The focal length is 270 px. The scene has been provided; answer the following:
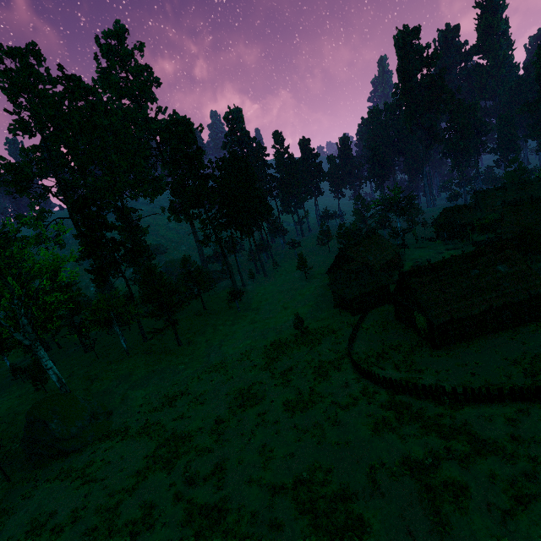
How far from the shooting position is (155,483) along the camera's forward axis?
20844 mm

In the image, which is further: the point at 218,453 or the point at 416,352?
the point at 416,352

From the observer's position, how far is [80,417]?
2930cm

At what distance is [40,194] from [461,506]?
76853 mm

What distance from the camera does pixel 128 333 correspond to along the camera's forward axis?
2025 inches

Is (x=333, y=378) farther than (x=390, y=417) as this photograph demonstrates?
Yes

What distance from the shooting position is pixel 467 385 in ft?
76.1

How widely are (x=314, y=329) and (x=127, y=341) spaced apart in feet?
107

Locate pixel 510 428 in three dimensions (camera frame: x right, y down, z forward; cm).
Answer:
(1406, 927, 1581)

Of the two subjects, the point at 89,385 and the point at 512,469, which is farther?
the point at 89,385

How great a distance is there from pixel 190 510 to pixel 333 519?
9.41m

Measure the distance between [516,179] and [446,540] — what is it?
77878mm

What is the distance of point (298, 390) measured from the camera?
26812 mm

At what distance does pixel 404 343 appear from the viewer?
31094mm

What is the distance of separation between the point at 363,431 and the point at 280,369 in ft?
44.7

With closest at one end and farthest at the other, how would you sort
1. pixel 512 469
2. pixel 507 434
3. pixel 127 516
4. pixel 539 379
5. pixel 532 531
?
pixel 532 531, pixel 512 469, pixel 507 434, pixel 127 516, pixel 539 379

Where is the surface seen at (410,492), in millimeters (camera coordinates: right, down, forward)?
(7564, 11997, 14625)

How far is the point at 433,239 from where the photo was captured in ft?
202

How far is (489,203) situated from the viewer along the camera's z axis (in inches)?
2285

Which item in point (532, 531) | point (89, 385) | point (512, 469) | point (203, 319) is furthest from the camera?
point (203, 319)

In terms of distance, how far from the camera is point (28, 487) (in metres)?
24.4

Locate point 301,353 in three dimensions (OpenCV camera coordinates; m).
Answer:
(3.79, 10.22, 33.19)

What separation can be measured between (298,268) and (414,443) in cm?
4491
